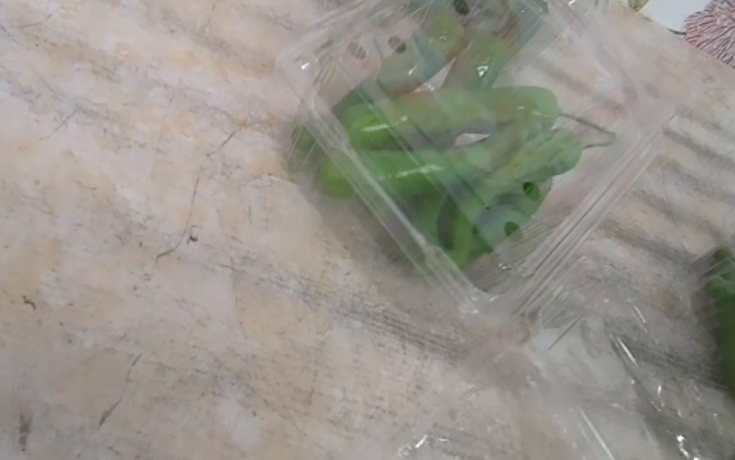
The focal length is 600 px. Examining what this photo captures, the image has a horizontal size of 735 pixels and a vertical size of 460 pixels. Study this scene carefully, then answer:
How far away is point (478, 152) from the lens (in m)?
0.283

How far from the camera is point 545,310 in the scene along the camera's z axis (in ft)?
1.061

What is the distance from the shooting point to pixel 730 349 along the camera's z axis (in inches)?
14.26

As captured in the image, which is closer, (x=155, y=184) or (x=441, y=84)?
(x=155, y=184)

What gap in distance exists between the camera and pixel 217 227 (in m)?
0.250

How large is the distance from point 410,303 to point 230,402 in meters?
0.100

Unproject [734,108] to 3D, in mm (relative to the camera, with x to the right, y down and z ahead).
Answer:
(292, -89, 539)

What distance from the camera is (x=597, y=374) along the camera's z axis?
1.052ft

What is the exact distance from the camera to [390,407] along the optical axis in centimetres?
25.1

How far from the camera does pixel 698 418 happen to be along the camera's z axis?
0.341m

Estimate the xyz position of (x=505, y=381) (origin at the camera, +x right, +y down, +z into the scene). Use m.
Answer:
(0.063, 0.067, 0.288)

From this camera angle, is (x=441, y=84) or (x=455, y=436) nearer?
(x=455, y=436)

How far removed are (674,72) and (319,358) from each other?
409 millimetres

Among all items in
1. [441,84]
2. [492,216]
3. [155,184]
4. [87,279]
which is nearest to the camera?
[87,279]

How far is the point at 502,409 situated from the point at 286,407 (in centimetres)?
10.7

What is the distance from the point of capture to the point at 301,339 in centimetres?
24.5

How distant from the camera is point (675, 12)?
1.758 feet

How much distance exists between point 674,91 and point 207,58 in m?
0.375

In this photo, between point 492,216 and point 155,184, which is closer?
point 155,184

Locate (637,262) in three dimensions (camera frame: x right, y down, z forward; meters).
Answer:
(0.158, 0.020, 0.382)

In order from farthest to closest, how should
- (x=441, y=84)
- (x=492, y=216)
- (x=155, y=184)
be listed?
(x=441, y=84), (x=492, y=216), (x=155, y=184)

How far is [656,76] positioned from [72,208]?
1.454ft

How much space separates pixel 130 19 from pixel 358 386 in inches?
7.54
